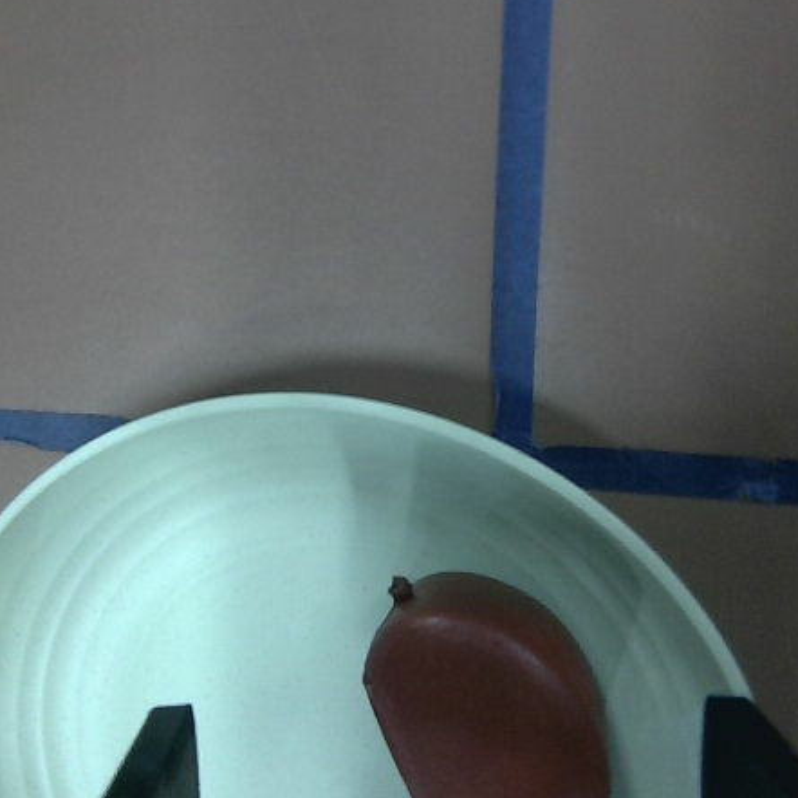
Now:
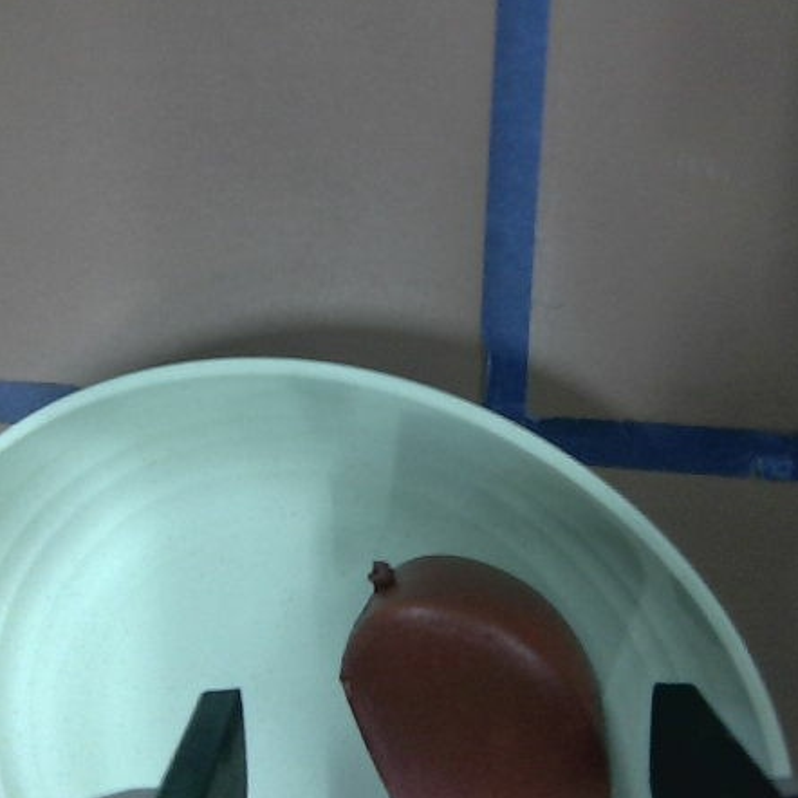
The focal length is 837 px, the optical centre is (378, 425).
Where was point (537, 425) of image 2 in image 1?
[541, 453]
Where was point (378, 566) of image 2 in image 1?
[397, 580]
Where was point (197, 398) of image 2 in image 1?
[234, 429]
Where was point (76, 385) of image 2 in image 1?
[124, 417]
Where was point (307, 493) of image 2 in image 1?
[333, 515]
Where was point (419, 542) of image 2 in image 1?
[435, 559]
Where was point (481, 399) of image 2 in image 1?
[490, 430]
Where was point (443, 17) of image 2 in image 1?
[454, 88]
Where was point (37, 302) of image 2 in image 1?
[88, 342]
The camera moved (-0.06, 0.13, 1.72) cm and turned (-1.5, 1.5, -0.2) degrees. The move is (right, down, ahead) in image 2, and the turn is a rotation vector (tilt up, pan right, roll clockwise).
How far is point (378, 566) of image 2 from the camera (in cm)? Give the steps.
Same point in image 1: (397, 580)
Lens distortion: small
With the camera's turn undone = (397, 580) rotated by (1.5, -1.5, 0.2) degrees = (375, 557)
Disparity in y = 557 - 566 = -9 px, too small to triangulate
Estimated depth ≈ 16.4 cm
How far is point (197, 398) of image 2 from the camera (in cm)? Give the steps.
Same point in image 1: (234, 429)
Lens distortion: small
With the camera's turn undone = (234, 429) rotated by (1.5, -1.5, 0.2) degrees = (211, 407)
Disparity in x = 211 - 197 = 14 px
Pixels from centre = 211 - 378 = -167 px
Depth = (focal length · move right - pixels from centre · move ahead) / disparity = (837 · (-0.06) - (-167) · 1.72) / 14 = (-50.22 - (-287.24)) / 14 = 237.02 / 14 = 16.9 cm
